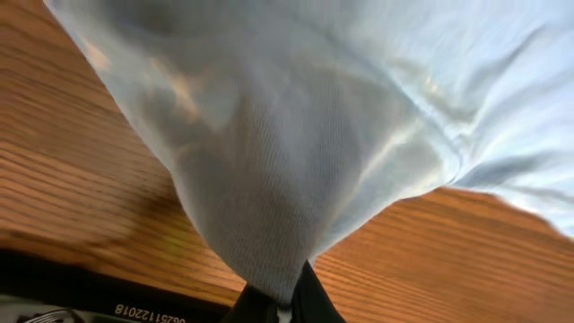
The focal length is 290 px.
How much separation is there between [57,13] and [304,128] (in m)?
0.113

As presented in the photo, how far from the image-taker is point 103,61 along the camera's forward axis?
127 millimetres

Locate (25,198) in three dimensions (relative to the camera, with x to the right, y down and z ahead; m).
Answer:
(-0.149, 0.020, 0.163)

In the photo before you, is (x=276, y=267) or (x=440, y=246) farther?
(x=440, y=246)

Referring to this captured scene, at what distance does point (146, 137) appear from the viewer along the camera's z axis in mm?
147

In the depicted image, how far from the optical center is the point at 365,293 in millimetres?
233

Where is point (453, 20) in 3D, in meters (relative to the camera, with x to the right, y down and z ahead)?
(0.073, -0.063, 0.128)

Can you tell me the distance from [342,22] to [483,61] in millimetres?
73

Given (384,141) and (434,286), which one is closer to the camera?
(384,141)

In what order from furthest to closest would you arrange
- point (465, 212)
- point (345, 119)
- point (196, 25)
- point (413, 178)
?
1. point (465, 212)
2. point (413, 178)
3. point (345, 119)
4. point (196, 25)

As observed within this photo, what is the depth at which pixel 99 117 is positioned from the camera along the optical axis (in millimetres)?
142

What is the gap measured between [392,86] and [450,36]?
0.033 meters

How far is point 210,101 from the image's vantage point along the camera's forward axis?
0.443 ft

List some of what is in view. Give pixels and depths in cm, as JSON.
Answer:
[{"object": "cloth", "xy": [296, 135], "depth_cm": 13.7}]

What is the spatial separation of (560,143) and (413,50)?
110mm

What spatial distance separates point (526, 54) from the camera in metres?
0.137

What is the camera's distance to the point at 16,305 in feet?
0.564

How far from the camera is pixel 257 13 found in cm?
12.1
